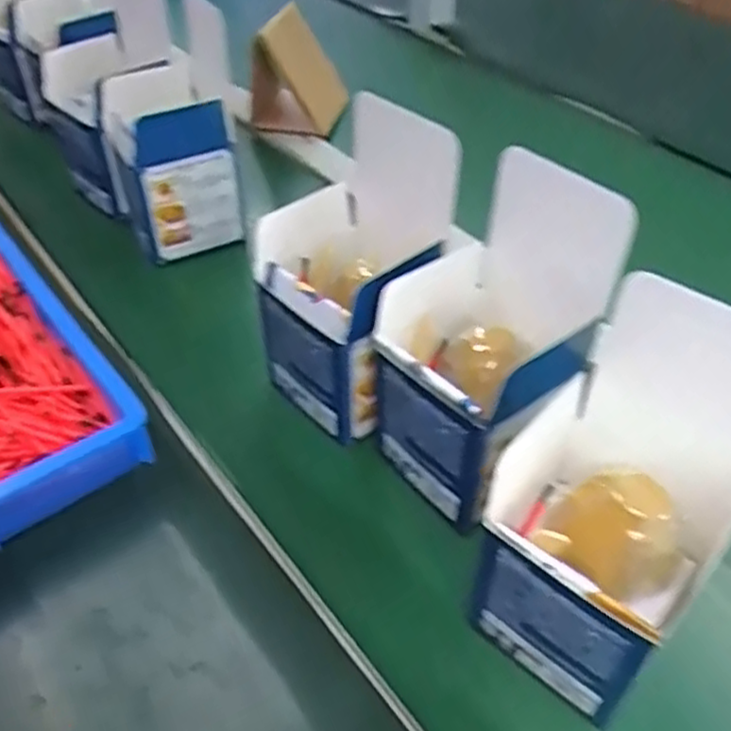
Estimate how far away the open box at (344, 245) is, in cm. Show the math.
Edge pixels: (404, 107), (288, 398)
Real size ≈ 19.4 cm
Apparent size = √((404 − 288)² + (398 − 107)²) = 313 px
Focal length ≈ 730 px
Distance = focal length × real size / apparent size = 730 × 19.4 / 313 = 45.2 cm
